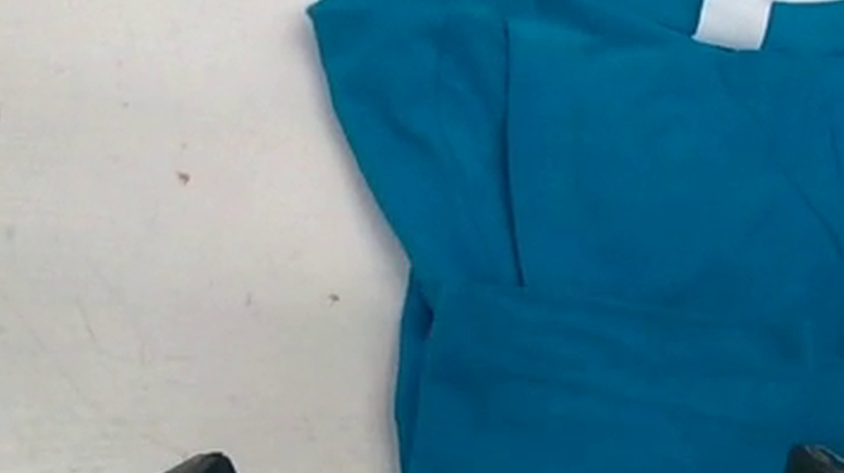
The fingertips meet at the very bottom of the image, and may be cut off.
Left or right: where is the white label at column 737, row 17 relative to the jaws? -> Right.
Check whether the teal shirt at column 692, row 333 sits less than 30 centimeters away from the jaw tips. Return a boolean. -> True
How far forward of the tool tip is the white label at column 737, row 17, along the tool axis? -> 23.2 centimeters.
